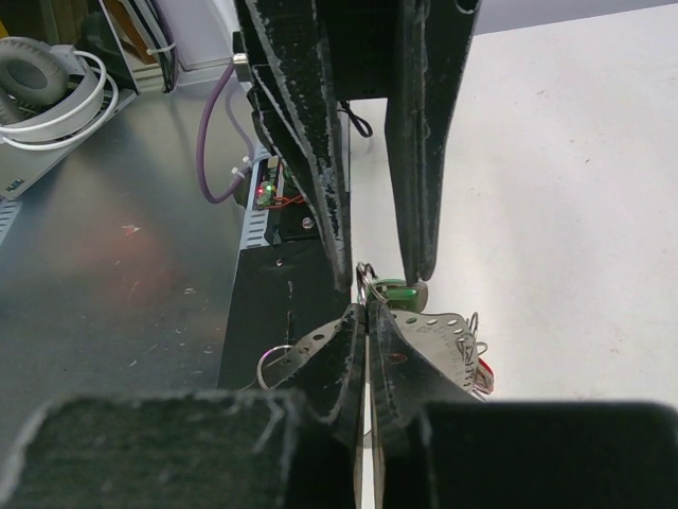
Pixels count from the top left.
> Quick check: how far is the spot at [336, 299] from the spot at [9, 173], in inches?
21.0 in
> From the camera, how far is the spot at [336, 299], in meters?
0.459 m
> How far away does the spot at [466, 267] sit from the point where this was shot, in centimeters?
44.7 cm
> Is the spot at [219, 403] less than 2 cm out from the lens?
no
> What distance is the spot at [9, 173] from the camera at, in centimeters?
67.5 cm
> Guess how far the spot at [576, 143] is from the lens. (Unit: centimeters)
51.1 cm
